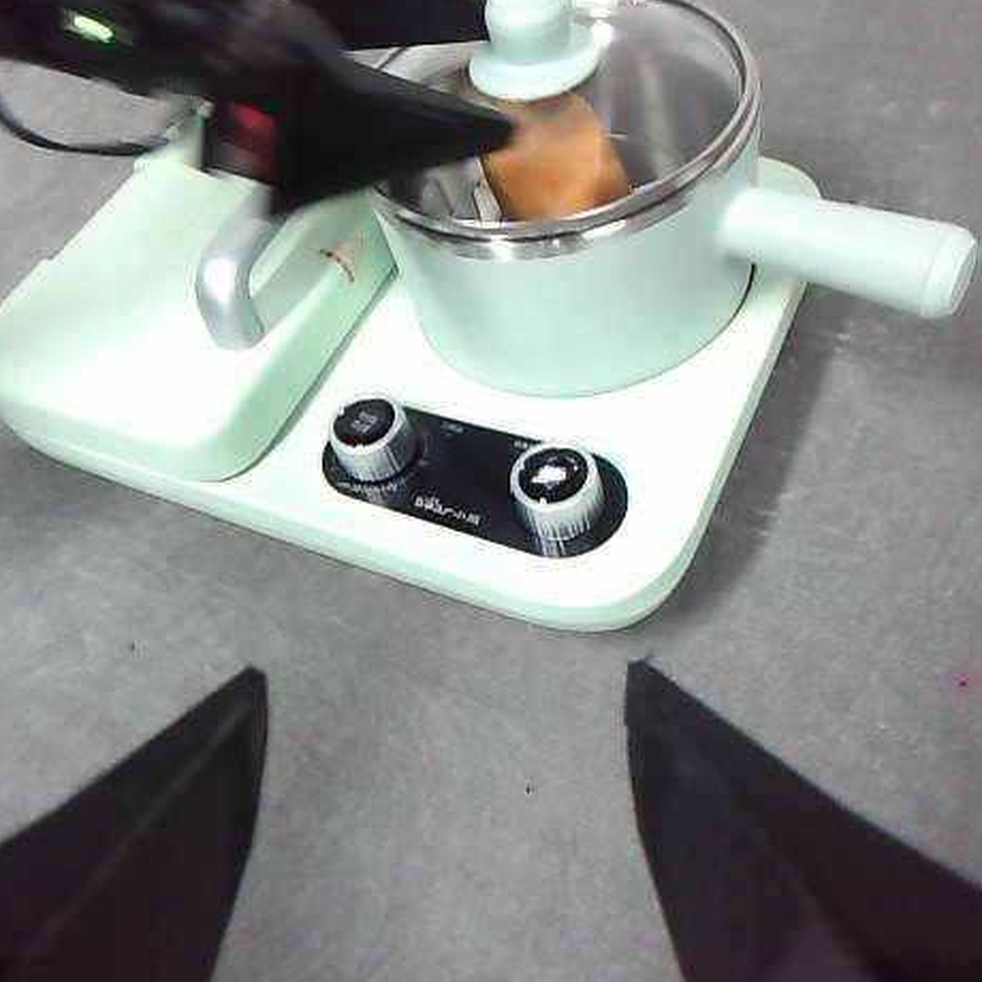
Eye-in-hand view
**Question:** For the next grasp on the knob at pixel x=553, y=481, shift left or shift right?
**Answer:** right

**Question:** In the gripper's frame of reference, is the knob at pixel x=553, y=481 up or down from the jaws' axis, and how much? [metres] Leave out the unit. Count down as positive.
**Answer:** 0.062

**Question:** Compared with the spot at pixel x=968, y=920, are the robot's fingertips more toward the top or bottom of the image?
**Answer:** top

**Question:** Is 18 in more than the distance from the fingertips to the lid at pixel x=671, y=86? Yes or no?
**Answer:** yes

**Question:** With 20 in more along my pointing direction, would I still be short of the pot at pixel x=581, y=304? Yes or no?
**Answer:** no

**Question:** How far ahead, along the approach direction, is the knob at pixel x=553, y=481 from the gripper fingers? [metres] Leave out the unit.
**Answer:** 0.224

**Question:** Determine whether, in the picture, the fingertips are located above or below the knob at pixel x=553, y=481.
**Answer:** below

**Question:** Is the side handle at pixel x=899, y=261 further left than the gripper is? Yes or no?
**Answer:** no

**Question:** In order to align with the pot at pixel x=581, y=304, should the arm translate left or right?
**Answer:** right

